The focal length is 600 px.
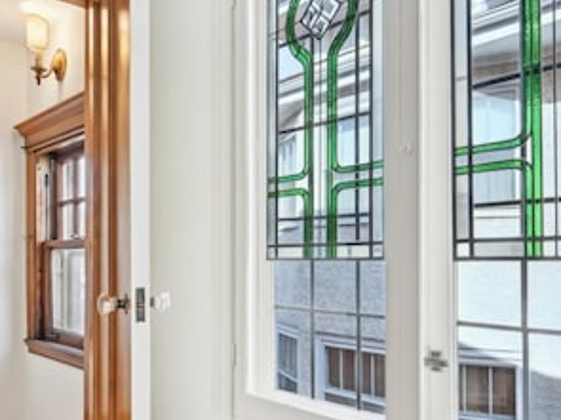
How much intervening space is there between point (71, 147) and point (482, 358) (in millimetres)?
2437

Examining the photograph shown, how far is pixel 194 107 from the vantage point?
6.79ft

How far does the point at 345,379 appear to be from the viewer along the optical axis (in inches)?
64.5

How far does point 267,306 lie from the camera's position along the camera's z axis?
1.86 m

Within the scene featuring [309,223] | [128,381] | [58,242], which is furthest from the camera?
[58,242]

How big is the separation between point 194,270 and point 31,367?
1.68 metres

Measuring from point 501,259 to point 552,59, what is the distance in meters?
0.42

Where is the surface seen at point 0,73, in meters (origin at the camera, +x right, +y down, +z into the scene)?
(-1.52, -0.74, 3.31)

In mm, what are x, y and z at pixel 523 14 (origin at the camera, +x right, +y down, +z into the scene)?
(509, -407, 1280)

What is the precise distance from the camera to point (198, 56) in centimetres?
206

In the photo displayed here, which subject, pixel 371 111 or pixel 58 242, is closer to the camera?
pixel 371 111

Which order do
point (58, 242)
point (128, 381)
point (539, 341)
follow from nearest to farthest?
point (539, 341)
point (128, 381)
point (58, 242)

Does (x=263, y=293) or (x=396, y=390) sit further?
(x=263, y=293)

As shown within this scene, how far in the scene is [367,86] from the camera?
5.22ft

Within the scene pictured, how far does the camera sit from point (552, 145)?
1217mm

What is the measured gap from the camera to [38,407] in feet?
10.1

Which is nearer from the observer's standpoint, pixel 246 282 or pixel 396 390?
pixel 396 390

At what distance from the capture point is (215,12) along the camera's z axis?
1.99 meters

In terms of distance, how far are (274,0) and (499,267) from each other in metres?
1.10

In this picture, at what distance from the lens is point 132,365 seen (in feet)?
4.61

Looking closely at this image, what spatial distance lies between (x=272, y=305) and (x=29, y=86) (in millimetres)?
2257

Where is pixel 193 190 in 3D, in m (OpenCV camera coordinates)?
(-0.30, -0.06, 2.06)

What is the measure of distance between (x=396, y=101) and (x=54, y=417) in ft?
7.93
